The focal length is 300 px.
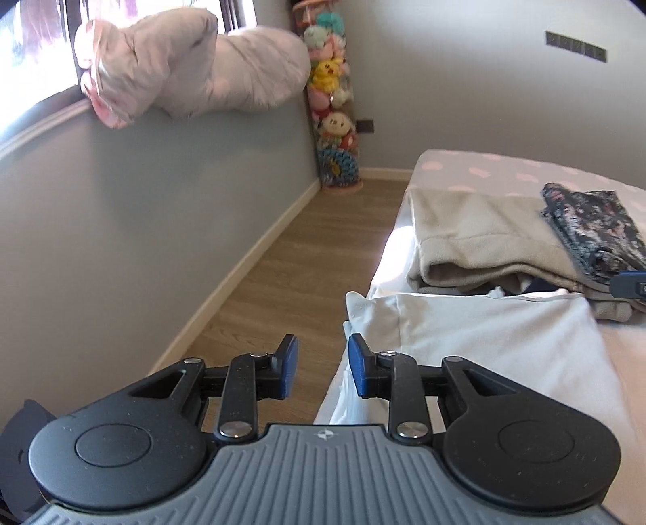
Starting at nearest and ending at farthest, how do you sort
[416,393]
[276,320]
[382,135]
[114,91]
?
[416,393]
[114,91]
[276,320]
[382,135]

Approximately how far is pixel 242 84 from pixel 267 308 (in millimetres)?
874

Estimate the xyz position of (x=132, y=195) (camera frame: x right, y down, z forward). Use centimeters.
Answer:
(-58.1, -21.8, 74.5)

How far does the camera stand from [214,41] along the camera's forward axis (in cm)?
64.6

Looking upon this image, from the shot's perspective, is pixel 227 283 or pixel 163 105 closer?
pixel 163 105

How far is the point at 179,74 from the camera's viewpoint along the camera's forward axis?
63.5 centimetres

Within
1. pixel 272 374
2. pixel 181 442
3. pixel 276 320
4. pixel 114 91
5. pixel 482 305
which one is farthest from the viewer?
pixel 276 320

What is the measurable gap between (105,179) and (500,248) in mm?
925

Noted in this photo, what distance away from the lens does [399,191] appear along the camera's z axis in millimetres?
1822

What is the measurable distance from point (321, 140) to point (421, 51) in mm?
881

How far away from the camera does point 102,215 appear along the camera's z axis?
2.159ft

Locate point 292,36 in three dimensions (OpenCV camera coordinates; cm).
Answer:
(-17.2, -117.5, 118.3)

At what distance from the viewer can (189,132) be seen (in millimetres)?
912

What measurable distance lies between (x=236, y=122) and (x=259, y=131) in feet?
0.605

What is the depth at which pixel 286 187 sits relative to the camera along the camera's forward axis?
1.626 meters

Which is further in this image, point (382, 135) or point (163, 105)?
point (382, 135)

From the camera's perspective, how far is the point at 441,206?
502 mm

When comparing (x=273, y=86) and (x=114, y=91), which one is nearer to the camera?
(x=114, y=91)

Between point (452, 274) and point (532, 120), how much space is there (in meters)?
1.653

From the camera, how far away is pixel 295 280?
125.9 centimetres

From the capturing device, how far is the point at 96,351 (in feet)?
2.163

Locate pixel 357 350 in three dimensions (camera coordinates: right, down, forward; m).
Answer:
(0.013, 0.033, 0.118)

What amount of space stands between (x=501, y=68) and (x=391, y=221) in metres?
1.151
